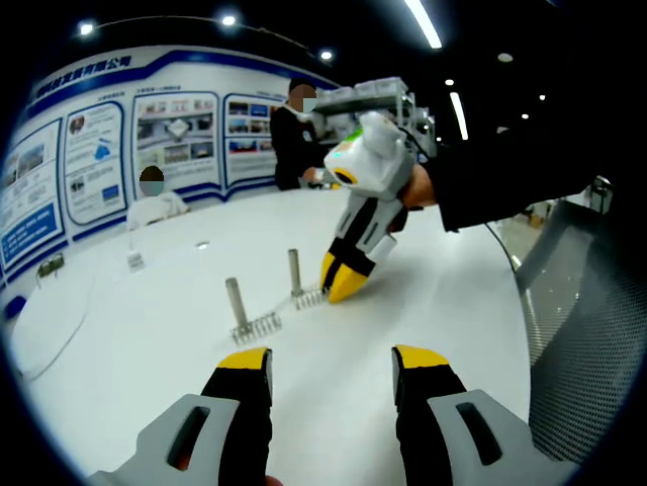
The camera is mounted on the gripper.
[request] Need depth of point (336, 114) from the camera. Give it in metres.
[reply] 2.626 m.
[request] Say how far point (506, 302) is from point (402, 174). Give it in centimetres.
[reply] 22.0 cm.
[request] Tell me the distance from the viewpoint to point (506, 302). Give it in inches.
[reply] 8.1 in.
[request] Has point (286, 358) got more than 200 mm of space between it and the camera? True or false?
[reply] False.
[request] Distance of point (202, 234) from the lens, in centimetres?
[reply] 51.3 cm.
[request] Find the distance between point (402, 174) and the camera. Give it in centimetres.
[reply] 19.6 cm.
